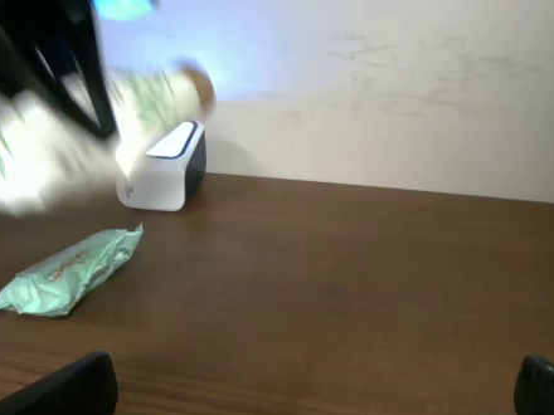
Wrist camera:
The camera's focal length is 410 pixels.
Q1. How far to go forward till I'm level with the teal packet in centimetres?
A1. about 20.1 centimetres

Q2. Would you need to slide right to line up with the teal packet? Return a boolean.
A2. false

